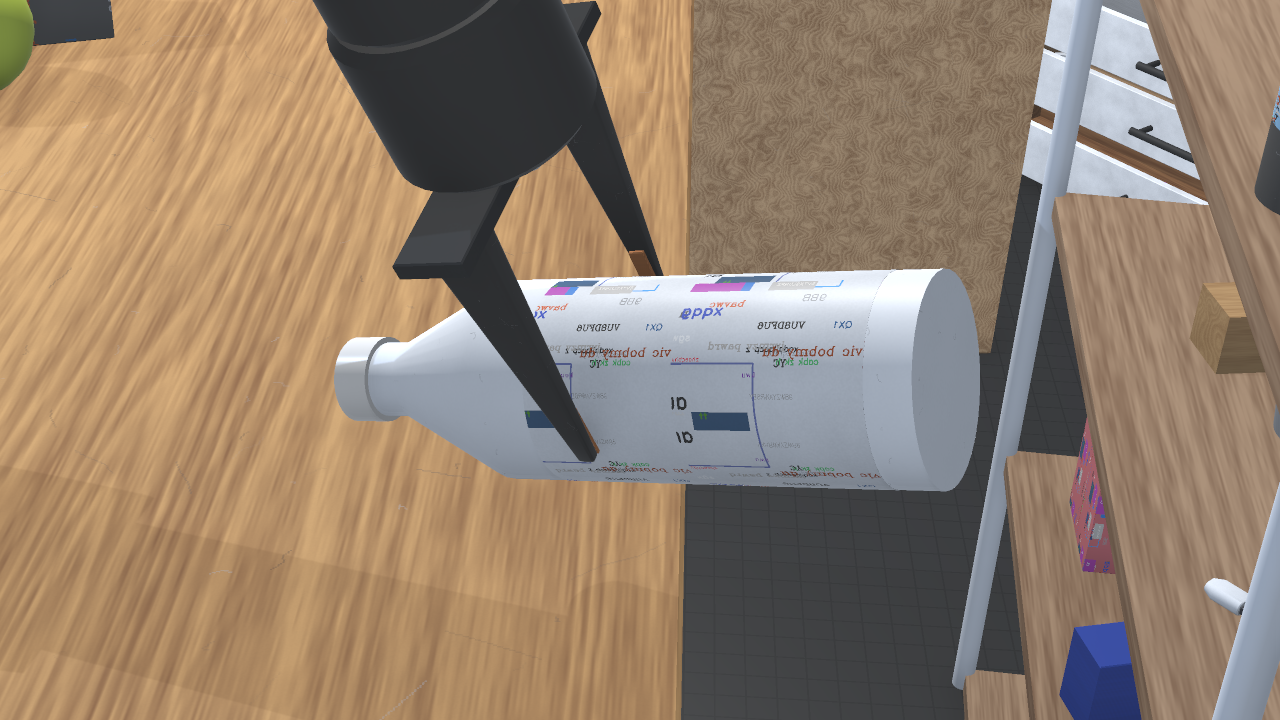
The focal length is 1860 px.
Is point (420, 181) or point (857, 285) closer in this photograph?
point (420, 181)

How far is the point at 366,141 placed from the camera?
1011 millimetres

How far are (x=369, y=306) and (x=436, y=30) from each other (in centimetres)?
38.9

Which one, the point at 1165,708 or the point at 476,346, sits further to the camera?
the point at 1165,708

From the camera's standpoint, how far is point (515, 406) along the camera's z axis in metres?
0.60

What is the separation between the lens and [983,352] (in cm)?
229.2

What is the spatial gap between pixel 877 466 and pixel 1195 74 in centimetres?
60.0

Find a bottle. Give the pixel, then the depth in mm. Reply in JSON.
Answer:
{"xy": [706, 380], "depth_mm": 566}

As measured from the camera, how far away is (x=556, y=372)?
1.841 ft

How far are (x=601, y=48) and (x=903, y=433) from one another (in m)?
0.64

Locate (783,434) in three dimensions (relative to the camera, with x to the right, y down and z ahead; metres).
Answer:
(0.043, 0.022, 0.559)

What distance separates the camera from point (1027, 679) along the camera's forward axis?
1.40 meters

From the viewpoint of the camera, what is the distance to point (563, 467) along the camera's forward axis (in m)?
0.61

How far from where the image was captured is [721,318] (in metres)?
0.57

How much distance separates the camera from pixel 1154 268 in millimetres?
1400

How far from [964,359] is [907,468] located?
0.05 meters

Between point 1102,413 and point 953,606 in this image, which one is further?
point 953,606

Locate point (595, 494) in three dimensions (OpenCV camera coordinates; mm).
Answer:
(-18, 54, 748)
